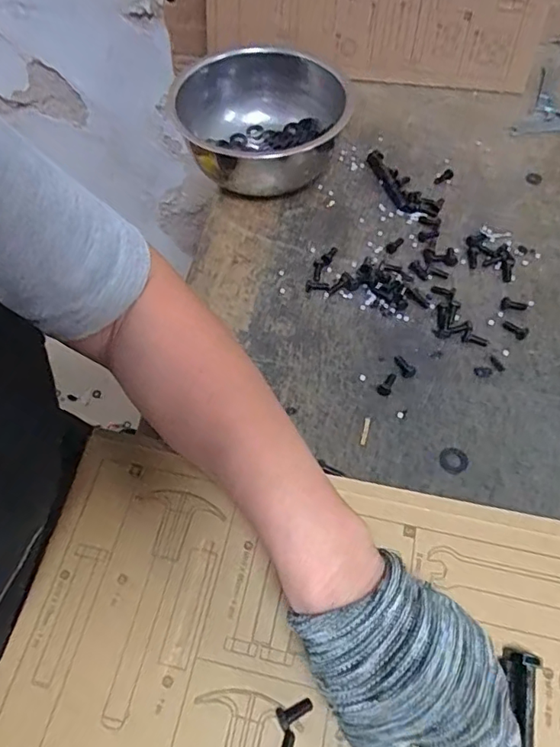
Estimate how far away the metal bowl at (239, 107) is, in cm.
52.6
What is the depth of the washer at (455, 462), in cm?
37.1
